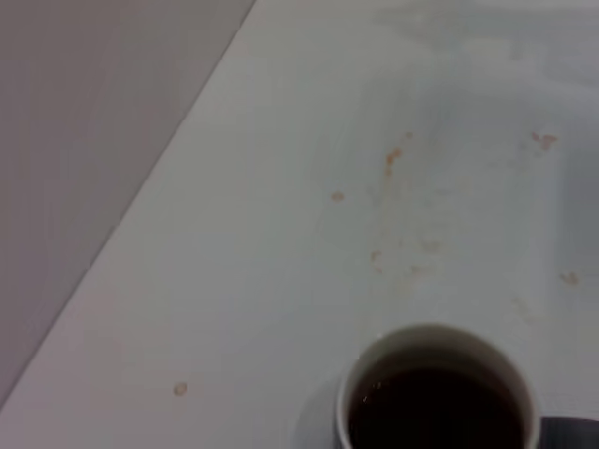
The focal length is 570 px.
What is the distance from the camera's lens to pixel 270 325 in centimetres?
37.1

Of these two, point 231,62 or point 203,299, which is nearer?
point 203,299

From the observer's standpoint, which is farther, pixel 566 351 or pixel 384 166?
pixel 384 166

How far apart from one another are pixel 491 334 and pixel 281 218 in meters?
0.168

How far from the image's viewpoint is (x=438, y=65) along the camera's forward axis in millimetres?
500

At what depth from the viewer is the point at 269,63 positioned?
0.550 m

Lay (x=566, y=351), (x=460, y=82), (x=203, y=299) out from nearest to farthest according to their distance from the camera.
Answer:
(x=566, y=351), (x=203, y=299), (x=460, y=82)

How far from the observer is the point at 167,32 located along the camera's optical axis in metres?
0.480

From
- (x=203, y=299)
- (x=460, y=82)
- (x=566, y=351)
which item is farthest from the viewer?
(x=460, y=82)

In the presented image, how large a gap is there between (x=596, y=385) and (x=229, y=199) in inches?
10.86

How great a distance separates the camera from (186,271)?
0.412m

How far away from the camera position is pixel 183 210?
1.477ft

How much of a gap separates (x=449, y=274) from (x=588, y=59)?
0.241 m

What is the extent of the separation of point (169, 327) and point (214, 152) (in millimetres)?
167

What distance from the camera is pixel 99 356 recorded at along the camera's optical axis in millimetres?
381

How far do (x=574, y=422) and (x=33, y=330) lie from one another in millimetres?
334

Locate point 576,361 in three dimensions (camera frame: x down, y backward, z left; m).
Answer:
(0.075, -0.321, -0.158)

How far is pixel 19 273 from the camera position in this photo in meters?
0.364

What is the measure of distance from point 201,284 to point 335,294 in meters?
0.096

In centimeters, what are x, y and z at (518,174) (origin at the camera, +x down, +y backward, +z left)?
(-3.8, -41.0, -16.1)

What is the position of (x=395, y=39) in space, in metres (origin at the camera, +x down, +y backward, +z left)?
(-0.175, -0.535, -0.095)

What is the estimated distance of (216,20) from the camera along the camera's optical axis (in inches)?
21.83

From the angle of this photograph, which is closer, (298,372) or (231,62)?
(298,372)
